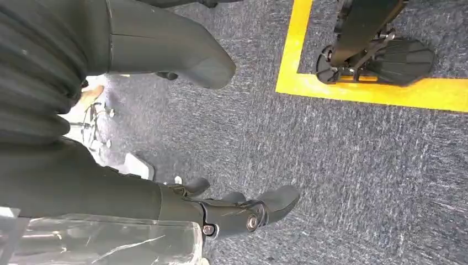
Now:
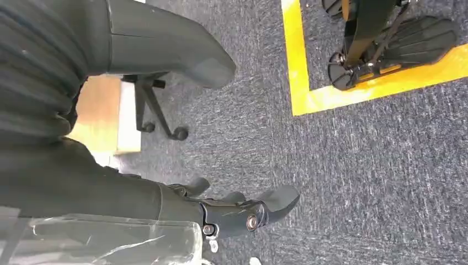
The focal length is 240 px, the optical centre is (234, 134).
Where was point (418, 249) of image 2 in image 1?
[331, 229]
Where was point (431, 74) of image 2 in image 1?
[398, 95]
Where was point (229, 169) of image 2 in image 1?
[207, 121]
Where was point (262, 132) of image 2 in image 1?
[245, 97]
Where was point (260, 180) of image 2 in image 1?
[230, 140]
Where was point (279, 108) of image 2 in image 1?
[265, 80]
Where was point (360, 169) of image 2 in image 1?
[313, 157]
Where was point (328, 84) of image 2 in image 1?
[313, 73]
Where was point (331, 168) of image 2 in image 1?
[291, 149]
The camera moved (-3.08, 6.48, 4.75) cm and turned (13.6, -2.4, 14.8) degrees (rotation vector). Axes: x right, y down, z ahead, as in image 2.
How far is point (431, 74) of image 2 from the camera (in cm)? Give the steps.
Match in image 1: (398, 95)
Lens distortion: small
Corrected for the turn = (398, 95) rotated by (-13.6, 2.4, -14.8) degrees = (399, 110)
Shift in y = 110 - 74 = 36 px
Pixels from centre = 110 - 134 = -24 px
Depth = (focal length × move down - pixels from centre × move ahead) / shift = (240 × 6.48 - (-24) × 4.75) / 36 = (1555.2 - (-114)) / 36 = 1669.2 / 36 = 46.4 cm
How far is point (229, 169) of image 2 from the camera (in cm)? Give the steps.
Match in image 1: (207, 121)
Lens distortion: small
Corrected for the turn = (207, 121) rotated by (-13.6, 2.4, -14.8) degrees = (222, 184)
Shift in y = 184 - 169 = 15 px
Pixels from centre = 184 - 134 = 50 px
Depth = (focal length × move down - pixels from centre × move ahead) / shift = (240 × 6.48 - 50 × 4.75) / 15 = (1555.2 - 237.5) / 15 = 1317.7 / 15 = 87.8 cm
